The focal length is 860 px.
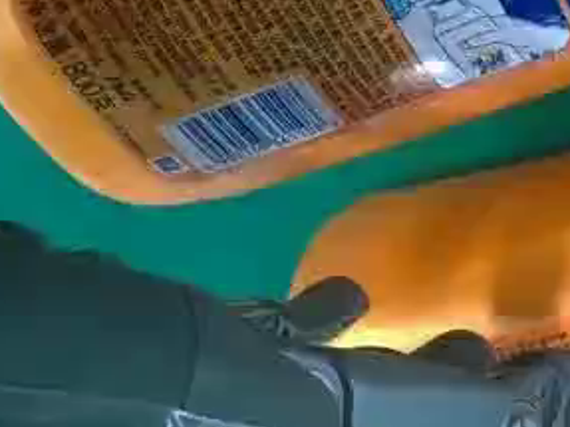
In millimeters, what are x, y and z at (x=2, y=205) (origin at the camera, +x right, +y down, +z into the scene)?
(-94, -4, 320)

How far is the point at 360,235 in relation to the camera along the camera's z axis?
0.230 m

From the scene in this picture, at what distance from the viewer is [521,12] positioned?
0.139 m

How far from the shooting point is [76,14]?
0.157 metres

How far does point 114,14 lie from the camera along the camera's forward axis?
0.156 meters

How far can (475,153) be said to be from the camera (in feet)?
0.773

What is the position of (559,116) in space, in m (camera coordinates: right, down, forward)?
(0.073, -0.026, 0.221)

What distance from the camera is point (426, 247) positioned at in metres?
0.216

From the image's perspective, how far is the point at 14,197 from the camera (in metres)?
0.316

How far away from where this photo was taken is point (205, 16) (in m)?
0.152

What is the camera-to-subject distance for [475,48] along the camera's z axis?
0.146m
